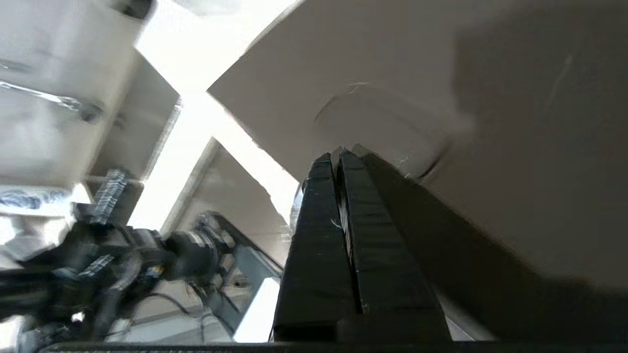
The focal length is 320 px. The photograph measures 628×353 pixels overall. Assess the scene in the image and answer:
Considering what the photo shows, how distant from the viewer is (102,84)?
41.03 inches

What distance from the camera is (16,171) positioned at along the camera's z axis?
104.0cm

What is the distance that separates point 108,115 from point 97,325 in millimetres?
809

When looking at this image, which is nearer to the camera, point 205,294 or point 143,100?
point 205,294

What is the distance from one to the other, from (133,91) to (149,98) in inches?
2.18

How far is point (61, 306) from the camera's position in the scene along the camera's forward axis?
0.432 meters

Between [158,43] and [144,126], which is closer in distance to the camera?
[158,43]

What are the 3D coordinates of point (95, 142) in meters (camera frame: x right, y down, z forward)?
(-0.762, -0.129, 1.091)

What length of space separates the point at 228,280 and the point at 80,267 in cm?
24.8

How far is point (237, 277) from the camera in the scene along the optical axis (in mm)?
602

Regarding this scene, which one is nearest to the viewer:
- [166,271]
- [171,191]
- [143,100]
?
[166,271]

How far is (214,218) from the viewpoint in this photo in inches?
25.51

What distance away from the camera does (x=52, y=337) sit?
0.435 m

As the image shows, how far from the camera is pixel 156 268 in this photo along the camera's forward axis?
516mm

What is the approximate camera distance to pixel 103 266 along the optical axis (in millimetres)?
452

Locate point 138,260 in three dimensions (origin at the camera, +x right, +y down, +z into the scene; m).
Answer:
(-0.268, 0.123, 0.478)

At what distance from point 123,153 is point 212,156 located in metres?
0.563

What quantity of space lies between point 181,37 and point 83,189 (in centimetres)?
68.2

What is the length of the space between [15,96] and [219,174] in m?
0.692

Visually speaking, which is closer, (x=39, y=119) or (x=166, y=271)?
(x=166, y=271)

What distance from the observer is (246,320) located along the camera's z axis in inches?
22.00

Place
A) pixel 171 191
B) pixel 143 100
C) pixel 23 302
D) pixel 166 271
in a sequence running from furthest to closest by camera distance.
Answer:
pixel 143 100 → pixel 171 191 → pixel 166 271 → pixel 23 302

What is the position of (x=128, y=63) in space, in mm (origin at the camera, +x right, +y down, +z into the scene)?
(-611, -383, 1030)
